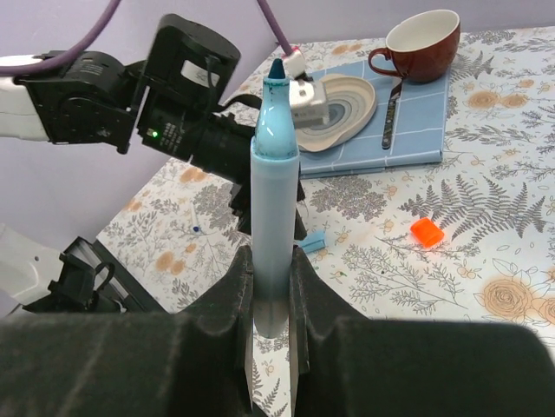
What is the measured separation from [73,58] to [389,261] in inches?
15.15

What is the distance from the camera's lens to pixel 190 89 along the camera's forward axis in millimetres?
295

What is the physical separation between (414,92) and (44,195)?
0.747 m

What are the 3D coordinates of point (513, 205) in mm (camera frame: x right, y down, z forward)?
(271, -8, 387)

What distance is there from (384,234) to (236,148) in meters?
0.226

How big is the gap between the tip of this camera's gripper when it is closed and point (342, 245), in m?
0.322

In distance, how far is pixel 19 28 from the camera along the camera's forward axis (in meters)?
0.600

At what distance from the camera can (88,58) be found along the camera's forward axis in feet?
0.961

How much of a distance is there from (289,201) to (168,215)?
24.31 inches

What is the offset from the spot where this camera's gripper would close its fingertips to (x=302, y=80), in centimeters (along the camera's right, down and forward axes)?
(2.4, -13.9, 16.0)

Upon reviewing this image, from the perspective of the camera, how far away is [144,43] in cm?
74.8

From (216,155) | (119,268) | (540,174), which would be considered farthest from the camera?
(119,268)

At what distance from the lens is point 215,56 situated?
0.912 ft

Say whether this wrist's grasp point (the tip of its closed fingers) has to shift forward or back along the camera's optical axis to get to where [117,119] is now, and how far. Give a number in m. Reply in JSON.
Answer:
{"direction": "forward", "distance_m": 0.135}

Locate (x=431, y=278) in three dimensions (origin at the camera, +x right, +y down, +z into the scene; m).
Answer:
(0.171, 0.074, 0.378)

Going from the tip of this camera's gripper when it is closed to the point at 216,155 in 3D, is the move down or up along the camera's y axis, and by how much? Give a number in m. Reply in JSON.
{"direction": "up", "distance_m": 0.074}

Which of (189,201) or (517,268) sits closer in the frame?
(517,268)

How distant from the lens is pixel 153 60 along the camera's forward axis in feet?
0.914

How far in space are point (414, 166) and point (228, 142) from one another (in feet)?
0.939

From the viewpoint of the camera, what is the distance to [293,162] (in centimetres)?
9.8

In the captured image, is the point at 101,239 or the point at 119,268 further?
the point at 101,239

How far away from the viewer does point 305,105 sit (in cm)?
28.7

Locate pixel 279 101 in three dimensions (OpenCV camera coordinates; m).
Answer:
(0.000, -0.030, 0.092)

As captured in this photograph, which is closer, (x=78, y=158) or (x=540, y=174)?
(x=540, y=174)

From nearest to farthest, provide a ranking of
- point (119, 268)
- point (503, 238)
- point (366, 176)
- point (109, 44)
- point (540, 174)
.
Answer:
point (503, 238) < point (540, 174) < point (366, 176) < point (119, 268) < point (109, 44)

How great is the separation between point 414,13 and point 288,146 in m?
0.731

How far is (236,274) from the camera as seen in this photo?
0.109 m
